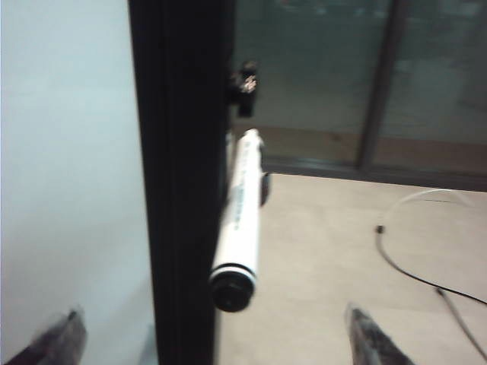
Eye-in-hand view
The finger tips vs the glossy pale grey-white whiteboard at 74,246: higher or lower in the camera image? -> In the camera image, the finger tips appear lower than the glossy pale grey-white whiteboard at 74,246.
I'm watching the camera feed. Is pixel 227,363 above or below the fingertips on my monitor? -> Pixel 227,363 appears below the fingertips in the 2D image.
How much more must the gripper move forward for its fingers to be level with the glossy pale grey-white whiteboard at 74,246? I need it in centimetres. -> Moving straight along its axis, the tool tip reaches the level of the glossy pale grey-white whiteboard at 74,246 after 7.8 cm.
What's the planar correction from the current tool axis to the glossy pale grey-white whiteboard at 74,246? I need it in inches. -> Aligning the claw with the glossy pale grey-white whiteboard at 74,246 in the gripper's frame takes 3.4 in left and 1.8 in down.
